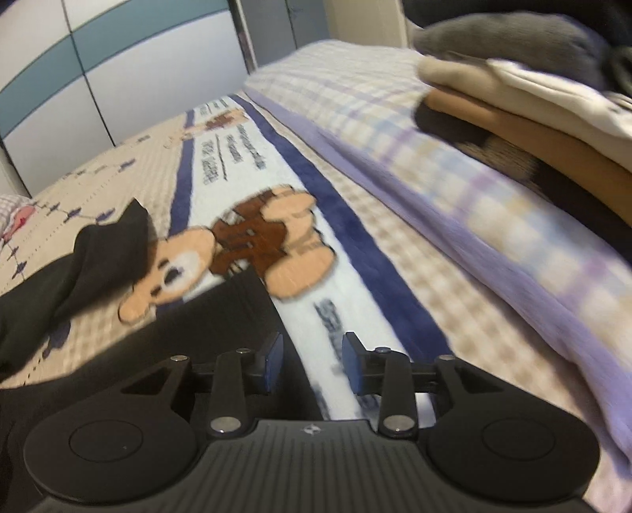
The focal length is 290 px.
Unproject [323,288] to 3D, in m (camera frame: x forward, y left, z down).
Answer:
(0.230, -0.009, 0.017)

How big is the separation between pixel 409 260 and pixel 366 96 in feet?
0.83

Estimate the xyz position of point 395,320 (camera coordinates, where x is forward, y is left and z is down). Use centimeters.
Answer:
(19.7, -5.9, 3.7)

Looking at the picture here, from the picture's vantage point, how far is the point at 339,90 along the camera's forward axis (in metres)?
0.40

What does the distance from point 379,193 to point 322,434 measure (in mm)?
270

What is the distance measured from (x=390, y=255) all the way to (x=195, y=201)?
288 mm

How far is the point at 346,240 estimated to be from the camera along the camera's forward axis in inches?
10.32

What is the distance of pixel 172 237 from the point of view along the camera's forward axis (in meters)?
0.33

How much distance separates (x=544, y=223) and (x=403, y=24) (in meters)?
1.77

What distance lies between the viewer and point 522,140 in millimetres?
149

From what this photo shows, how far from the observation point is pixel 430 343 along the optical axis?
0.18 metres

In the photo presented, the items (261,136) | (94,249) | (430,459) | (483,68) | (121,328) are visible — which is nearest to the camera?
(430,459)

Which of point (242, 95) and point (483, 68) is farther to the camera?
point (242, 95)

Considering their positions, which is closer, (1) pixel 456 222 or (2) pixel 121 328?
(1) pixel 456 222

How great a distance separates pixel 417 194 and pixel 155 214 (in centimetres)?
36.6

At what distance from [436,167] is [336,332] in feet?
0.51

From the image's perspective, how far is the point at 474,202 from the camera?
185 millimetres

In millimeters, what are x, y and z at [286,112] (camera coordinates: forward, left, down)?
(552, 52, -324)

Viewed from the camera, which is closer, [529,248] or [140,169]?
[529,248]

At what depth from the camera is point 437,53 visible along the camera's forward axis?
0.18 m

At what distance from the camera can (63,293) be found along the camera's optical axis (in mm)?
265

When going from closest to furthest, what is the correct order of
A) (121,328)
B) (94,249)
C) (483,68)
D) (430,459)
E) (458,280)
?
(430,459) < (483,68) < (458,280) < (121,328) < (94,249)

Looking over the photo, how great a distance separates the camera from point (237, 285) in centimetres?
21.3
